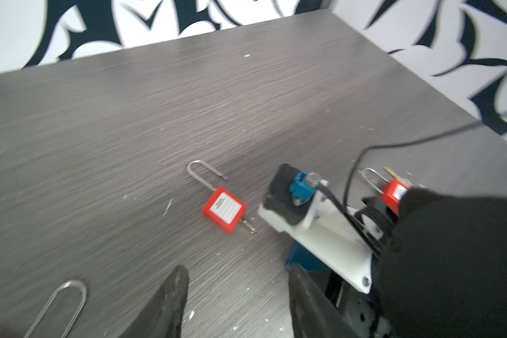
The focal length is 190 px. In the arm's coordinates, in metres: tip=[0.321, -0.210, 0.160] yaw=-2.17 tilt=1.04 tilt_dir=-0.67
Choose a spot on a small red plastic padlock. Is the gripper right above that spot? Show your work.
Small red plastic padlock: pixel (224, 209)
Spot straight below the gripper: (218, 290)
Gap right in the picture ~ 0.004 m
Gap up in the picture ~ 0.081 m
Picture right, in the arm's axes = (cos(yaw), sin(yaw)) = (cos(-2.17), sin(-2.17)) = (-0.564, -0.826)
Picture up, in the arm's axes = (-sin(yaw), cos(yaw)) = (0.826, -0.564)
Move = gap right * picture right + gap up * picture up = 0.004 * (-0.564, -0.826) + 0.081 * (0.826, -0.564) = (0.065, -0.049) m
New position = tip + move = (0.321, -0.210) + (0.065, -0.049) = (0.386, -0.259) m
Length of the move = sqrt(0.065**2 + (-0.049)**2) = 0.081 m
Lined up (within 0.02 m)? 0.081 >= 0.02, so no
